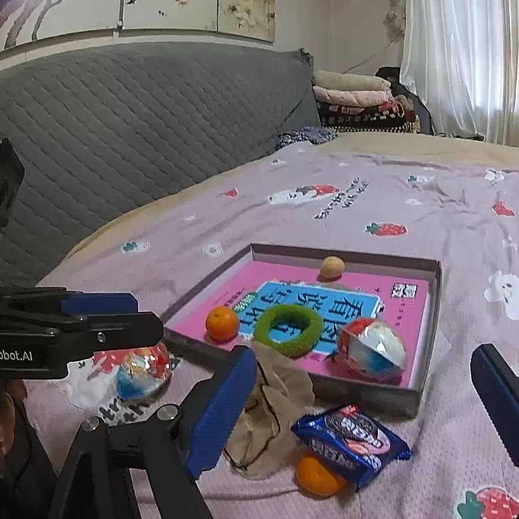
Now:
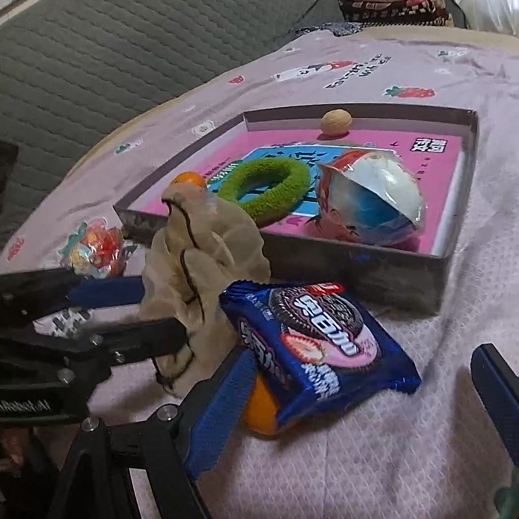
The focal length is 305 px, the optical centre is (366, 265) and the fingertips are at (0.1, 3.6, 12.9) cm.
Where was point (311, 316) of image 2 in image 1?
[352, 430]
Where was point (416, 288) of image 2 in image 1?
[403, 405]
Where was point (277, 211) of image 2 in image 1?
[304, 350]
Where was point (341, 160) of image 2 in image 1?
[355, 327]
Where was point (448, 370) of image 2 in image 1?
[424, 448]
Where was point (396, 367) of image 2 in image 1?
[398, 448]
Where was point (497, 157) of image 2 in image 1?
[455, 298]
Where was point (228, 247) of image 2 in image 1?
[284, 383]
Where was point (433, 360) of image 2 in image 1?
[416, 443]
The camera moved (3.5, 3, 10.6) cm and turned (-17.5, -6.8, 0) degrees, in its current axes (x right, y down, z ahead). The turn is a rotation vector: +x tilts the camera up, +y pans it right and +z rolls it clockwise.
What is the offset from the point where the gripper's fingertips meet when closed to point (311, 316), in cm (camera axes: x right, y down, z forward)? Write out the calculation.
In image 1: (352, 430)
Lens distortion: noticeable, but triangulation still works here
Without the rotation = (352, 430) rotated by (17.5, 6.8, 0) degrees = (388, 324)
Disparity in x = 388 − 311 = 77 px
Pixels from centre = 388 − 366 = 22 px
Depth = (focal length × move right − pixels from centre × move ahead) / disparity = (305 × 3.5 − 22 × 10.6) / 77 = (1067.5 − 233.2) / 77 = 834.3 / 77 = 10.8 cm
Right of the camera = (x − centre x) × depth / focal length = (311 − 366) × 10.8 / 305 = -1.9 cm
Down from the camera = (y − centre y) × depth / focal length = (316 − 265) × 10.8 / 305 = 1.8 cm
From the fingertips = (right, down, depth) − fingertips = (-1.9, 1.8, 10.8) − (0.1, 3.6, 12.9) = (-2.0, -1.8, -2.1) cm
Between the fingers? no
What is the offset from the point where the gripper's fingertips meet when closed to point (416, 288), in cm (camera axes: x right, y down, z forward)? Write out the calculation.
In image 1: (403, 405)
Lens distortion: too large to triangulate
Depth ≈ 14.2 cm
Right of the camera = (x − centre x) × depth / focal length = (416 − 366) × 14.2 / 305 = 2.3 cm
Down from the camera = (y − centre y) × depth / focal length = (288 − 265) × 14.2 / 305 = 1.1 cm
From the fingertips = (right, down, depth) − fingertips = (2.3, 1.1, 14.2) − (0.1, 3.6, 12.9) = (2.2, -2.5, 1.3) cm
Between the fingers? no
